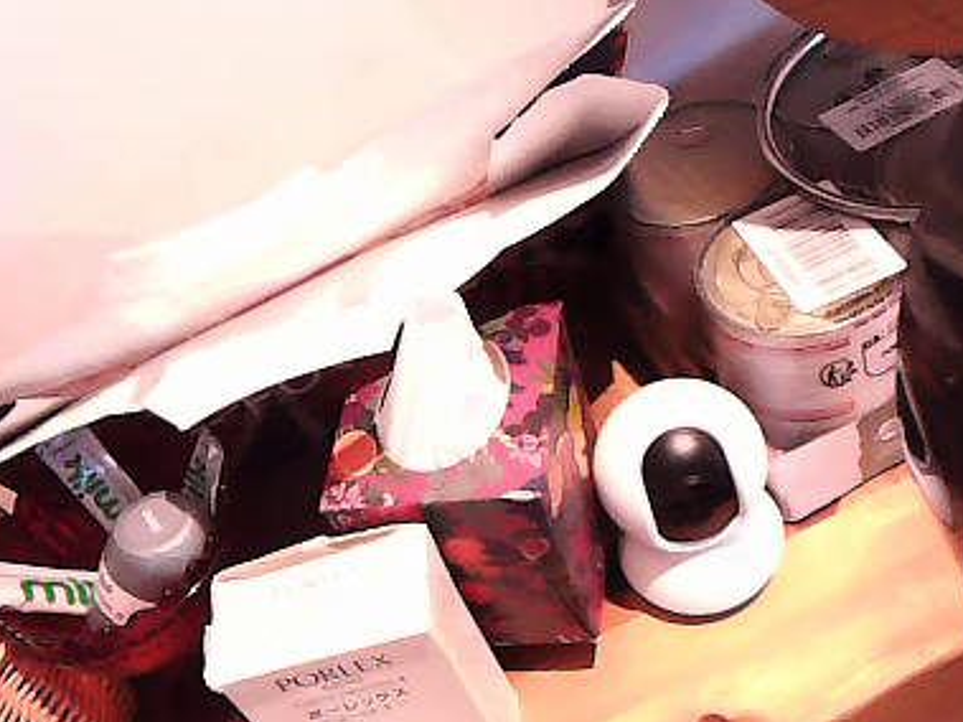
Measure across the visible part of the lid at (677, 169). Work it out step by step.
Real size ≈ 7.8 cm
Endpoints: (626, 186), (757, 144)
Apparent size = sqrt((757 - 626)^2 + (186 - 144)^2) = 138 px
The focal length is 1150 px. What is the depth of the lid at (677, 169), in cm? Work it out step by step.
Distance from the camera = focal length * real size / apparent size = 1150 * 7.8 / 138 = 65.0 cm
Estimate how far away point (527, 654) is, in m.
0.634
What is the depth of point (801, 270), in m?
0.599
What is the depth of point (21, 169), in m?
0.626
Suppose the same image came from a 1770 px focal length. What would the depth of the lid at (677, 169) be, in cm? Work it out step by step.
Distance from the camera = focal length * real size / apparent size = 1770 * 7.8 / 138 = 100.0 cm
